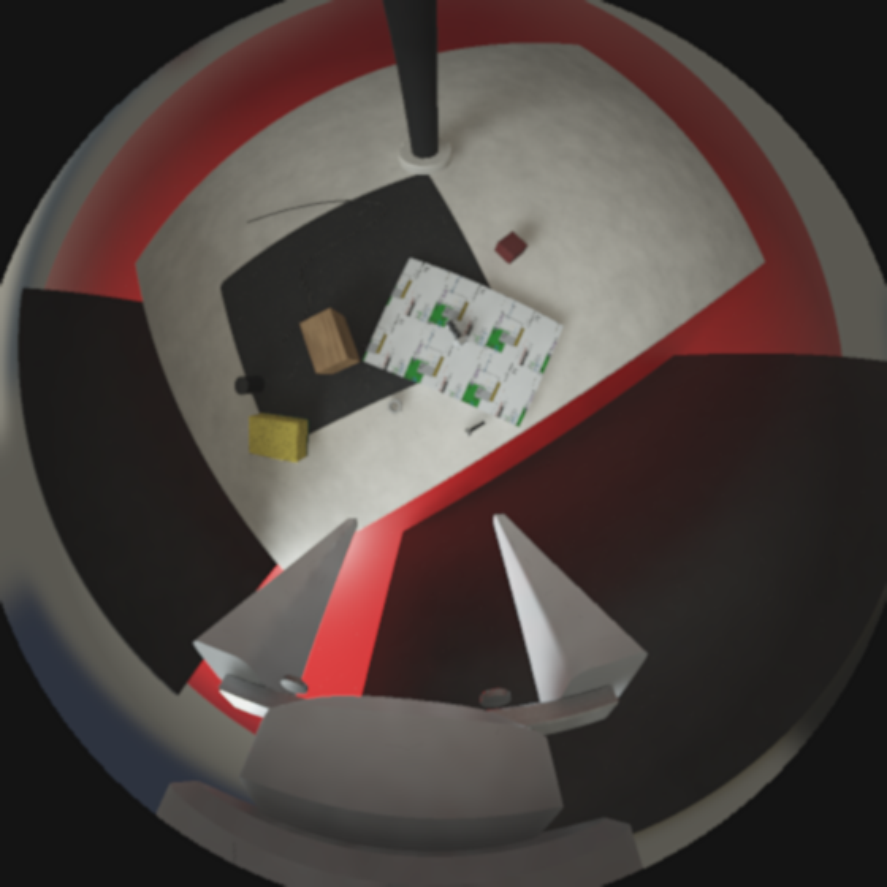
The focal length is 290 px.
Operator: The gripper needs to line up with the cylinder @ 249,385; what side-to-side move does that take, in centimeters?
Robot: left 27.7
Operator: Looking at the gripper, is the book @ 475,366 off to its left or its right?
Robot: right
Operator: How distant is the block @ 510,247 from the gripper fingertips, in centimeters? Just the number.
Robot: 38.0
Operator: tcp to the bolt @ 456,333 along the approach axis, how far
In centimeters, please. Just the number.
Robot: 26.4
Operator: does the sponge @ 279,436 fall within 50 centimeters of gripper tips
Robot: Yes.
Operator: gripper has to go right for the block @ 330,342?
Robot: No.
